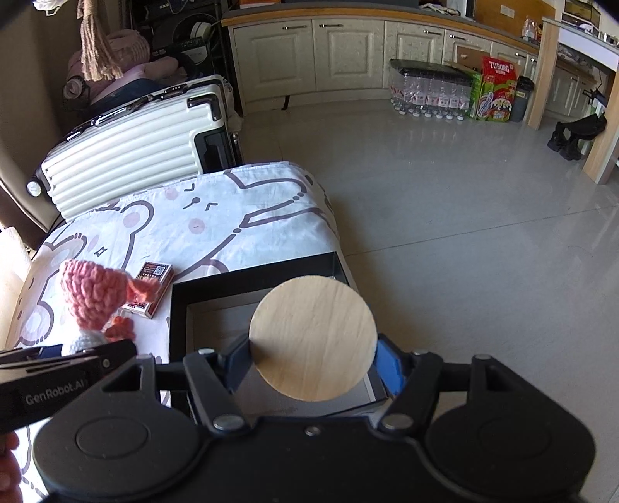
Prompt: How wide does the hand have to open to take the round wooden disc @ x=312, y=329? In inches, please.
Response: 2.3 in

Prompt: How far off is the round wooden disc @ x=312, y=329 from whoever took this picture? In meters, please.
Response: 0.125 m

